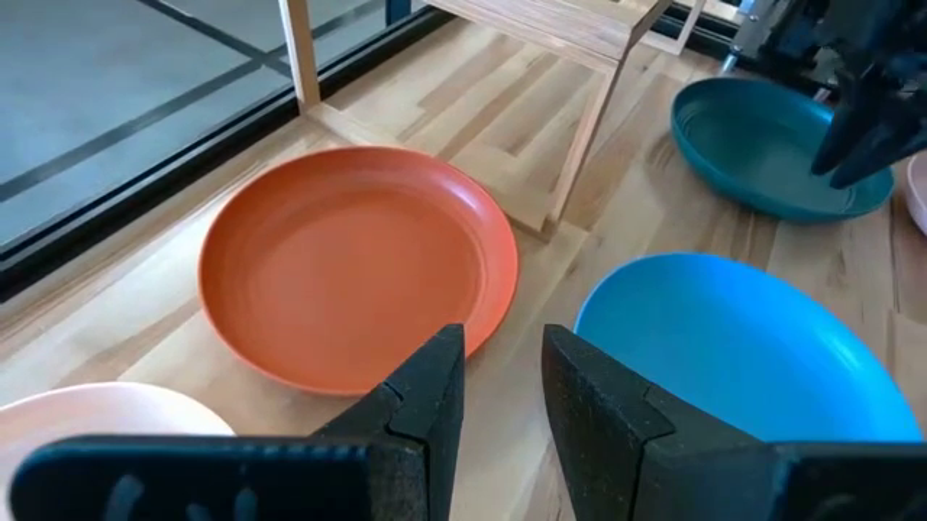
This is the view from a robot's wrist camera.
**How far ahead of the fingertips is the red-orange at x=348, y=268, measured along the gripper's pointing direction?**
It's 20.4 centimetres.

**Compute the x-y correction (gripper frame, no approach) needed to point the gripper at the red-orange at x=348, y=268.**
You'd move 9.2 centimetres left and 5.7 centimetres down.

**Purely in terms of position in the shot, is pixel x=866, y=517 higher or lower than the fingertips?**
Pixel x=866, y=517 is lower in the shot.

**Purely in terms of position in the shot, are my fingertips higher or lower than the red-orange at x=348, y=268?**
The fingertips are lower in the shot.

